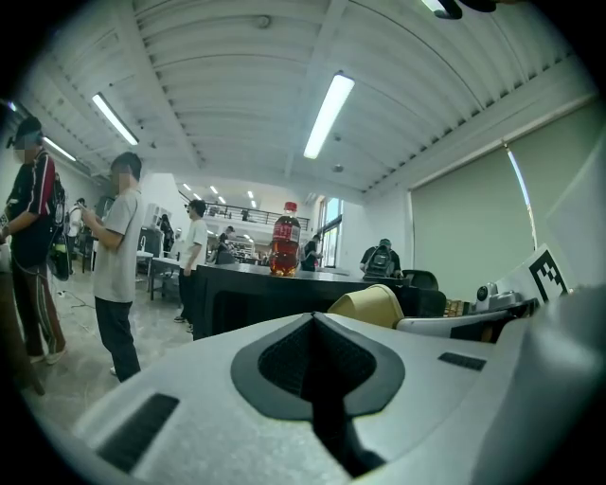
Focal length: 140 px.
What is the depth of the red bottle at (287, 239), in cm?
28.5
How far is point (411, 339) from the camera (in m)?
0.056
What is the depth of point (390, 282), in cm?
25.4
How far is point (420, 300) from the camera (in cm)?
22.3
